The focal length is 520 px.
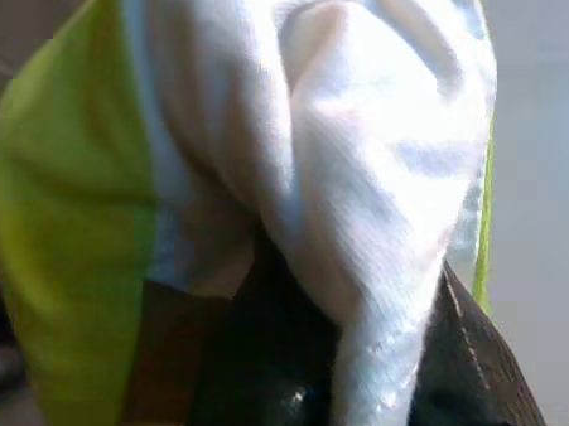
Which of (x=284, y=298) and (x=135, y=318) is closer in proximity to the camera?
(x=284, y=298)

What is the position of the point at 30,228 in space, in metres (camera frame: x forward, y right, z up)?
(0.106, -0.052, -0.003)

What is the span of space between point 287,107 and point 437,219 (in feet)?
0.074

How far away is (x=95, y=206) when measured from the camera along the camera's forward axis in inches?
3.91

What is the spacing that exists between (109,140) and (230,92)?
36 mm

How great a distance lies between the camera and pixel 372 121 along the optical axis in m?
0.060

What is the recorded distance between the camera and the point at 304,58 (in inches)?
2.65

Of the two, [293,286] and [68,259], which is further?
[68,259]

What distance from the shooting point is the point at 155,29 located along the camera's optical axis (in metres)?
0.075

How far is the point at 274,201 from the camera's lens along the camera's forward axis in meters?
0.060

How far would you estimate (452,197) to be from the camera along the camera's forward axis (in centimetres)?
6.3

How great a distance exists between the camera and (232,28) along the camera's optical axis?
65 millimetres

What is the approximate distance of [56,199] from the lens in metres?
0.102

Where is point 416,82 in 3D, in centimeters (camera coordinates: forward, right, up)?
(6.9, 1.8, 1.8)

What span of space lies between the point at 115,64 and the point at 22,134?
0.109 feet

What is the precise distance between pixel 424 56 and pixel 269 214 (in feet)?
0.115

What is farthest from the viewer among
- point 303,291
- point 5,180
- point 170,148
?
point 5,180

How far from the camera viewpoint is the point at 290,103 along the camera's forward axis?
6.3cm

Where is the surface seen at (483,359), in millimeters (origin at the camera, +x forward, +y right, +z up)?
(61, 24, -17)

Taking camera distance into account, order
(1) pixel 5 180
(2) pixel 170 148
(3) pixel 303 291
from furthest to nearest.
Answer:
1. (1) pixel 5 180
2. (2) pixel 170 148
3. (3) pixel 303 291

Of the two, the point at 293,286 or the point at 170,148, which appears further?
the point at 170,148

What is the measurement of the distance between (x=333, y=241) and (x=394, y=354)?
0.046 ft
